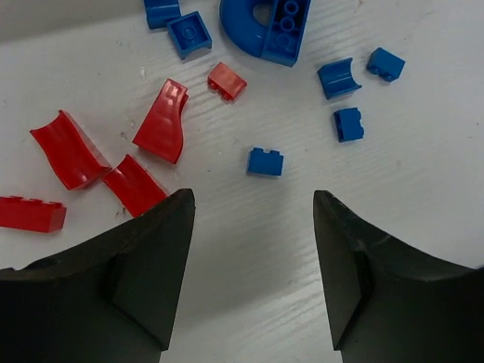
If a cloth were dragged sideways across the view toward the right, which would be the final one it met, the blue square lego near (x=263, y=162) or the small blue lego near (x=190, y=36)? the blue square lego
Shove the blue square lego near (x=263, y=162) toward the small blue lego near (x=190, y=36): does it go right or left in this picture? left
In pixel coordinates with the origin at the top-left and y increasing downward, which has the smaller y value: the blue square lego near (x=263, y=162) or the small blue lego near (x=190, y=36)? the small blue lego
